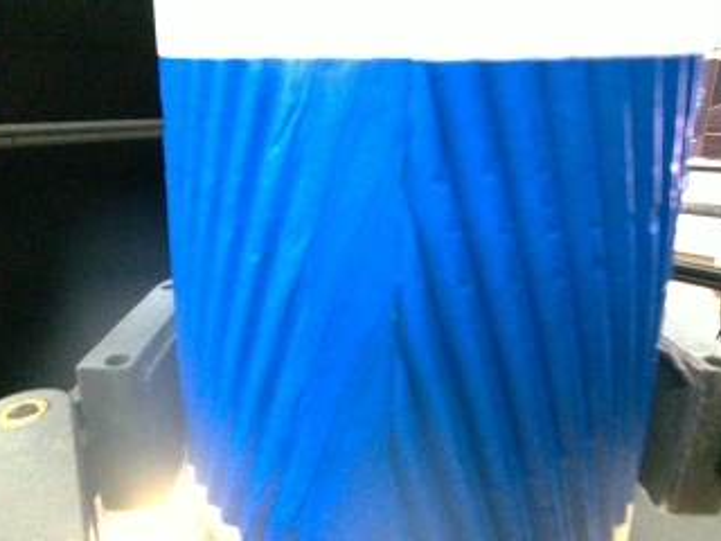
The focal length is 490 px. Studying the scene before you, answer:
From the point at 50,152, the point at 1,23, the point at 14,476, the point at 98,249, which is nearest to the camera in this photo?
the point at 14,476

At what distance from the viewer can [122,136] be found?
3.700 ft

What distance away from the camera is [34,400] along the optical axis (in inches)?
2.55

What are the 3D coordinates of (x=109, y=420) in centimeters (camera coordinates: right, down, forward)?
(-3.5, 2.1, 6.6)

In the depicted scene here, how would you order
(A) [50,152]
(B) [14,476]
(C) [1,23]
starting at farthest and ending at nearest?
(A) [50,152]
(C) [1,23]
(B) [14,476]

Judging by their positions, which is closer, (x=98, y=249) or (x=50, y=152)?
(x=50, y=152)

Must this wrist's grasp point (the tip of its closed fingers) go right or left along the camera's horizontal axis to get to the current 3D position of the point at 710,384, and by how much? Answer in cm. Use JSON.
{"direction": "right", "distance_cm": 4.3}

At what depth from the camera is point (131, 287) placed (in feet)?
4.05

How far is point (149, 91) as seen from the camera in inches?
45.41

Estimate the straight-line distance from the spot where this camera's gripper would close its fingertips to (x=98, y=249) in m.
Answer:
1.22

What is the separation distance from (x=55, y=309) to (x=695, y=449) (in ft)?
4.25

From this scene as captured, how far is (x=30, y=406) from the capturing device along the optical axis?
0.210 feet

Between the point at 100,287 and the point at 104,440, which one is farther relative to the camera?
the point at 100,287

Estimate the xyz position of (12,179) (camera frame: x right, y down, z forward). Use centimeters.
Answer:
(-73.4, -19.3, 100.0)

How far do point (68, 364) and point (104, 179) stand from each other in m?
0.46

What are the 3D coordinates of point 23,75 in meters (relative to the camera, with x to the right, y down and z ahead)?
(-0.690, -0.400, 0.972)

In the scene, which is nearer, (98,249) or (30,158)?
(30,158)

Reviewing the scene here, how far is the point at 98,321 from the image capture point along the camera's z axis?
1.19 m

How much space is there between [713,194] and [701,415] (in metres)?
1.87

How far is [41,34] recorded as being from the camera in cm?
97.6

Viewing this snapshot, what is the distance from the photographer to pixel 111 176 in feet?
3.73

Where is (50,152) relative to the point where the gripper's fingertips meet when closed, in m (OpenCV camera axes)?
(-0.678, -0.264, 0.923)

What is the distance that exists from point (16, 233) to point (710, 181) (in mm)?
1983

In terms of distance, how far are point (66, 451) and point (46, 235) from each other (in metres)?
1.22

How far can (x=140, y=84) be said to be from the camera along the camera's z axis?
1136 millimetres

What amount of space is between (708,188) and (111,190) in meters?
1.80

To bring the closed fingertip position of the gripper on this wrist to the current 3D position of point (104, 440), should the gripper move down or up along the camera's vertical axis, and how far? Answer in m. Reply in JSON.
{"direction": "down", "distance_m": 0.018}
